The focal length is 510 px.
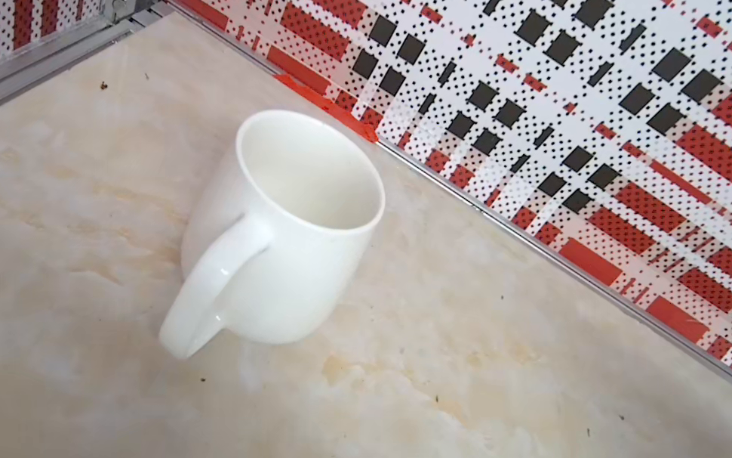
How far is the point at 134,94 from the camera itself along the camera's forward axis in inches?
13.86

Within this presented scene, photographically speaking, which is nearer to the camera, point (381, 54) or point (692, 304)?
point (381, 54)

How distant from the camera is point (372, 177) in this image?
0.27 meters

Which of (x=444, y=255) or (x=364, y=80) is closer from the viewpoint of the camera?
(x=444, y=255)

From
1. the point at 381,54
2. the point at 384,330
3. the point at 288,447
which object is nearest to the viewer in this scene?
the point at 288,447

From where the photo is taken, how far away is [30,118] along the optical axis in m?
0.29

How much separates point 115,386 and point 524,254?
1.224 feet

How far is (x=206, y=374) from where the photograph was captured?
0.809 ft

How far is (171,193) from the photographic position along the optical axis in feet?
1.02

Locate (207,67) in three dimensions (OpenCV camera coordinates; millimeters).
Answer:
(-133, -124, 419)

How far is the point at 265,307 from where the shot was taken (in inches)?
9.71

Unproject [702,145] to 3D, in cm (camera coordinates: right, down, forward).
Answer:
(29.3, -6.7, 48.6)

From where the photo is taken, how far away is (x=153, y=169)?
1.039ft

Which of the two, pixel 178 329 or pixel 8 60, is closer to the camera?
pixel 178 329

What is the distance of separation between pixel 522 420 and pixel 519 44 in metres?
0.30

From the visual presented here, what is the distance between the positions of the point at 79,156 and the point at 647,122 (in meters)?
0.46

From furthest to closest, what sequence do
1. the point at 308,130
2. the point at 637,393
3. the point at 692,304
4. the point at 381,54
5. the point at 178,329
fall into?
the point at 692,304, the point at 381,54, the point at 637,393, the point at 308,130, the point at 178,329

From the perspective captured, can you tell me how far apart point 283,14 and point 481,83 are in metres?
0.20

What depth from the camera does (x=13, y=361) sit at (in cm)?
20.4

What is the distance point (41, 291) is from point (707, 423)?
516mm

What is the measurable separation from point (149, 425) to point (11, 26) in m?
0.32

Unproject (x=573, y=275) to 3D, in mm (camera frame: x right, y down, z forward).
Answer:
(211, 47, 550)

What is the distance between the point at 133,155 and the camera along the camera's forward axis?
31.6 cm
